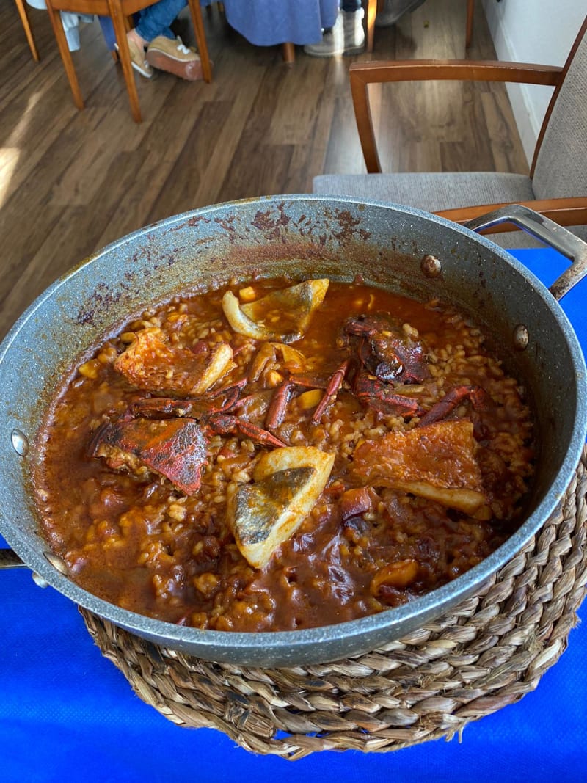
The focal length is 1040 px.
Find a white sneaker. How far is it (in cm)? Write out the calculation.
Location: (340, 36)
Edges: (312, 56), (364, 13)
Span in pixels = √((364 - 312)² + (56 - 13)²) = 67 px
Real span ≈ 21.8 cm
Depth = focal length × real span / span in pixels = 1040 × 21.8 / 67 = 338.4 cm
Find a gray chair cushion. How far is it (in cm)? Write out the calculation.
Location: (436, 194)
Edges: (315, 177), (530, 199)
Span in pixels = √((530 - 315)² + (199 - 177)²) = 216 px
Real span ≈ 38.5 cm
Depth = focal length × real span / span in pixels = 1040 × 38.5 / 216 = 185.4 cm
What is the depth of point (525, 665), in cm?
108.9
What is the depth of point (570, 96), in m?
1.715
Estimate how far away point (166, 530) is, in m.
1.175
